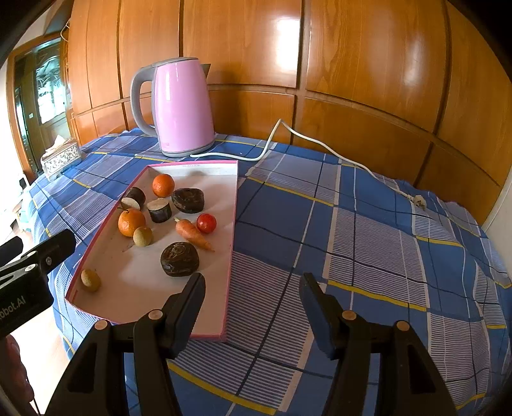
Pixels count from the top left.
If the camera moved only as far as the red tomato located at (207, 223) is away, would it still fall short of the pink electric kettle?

yes

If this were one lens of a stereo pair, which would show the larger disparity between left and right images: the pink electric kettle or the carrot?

the carrot

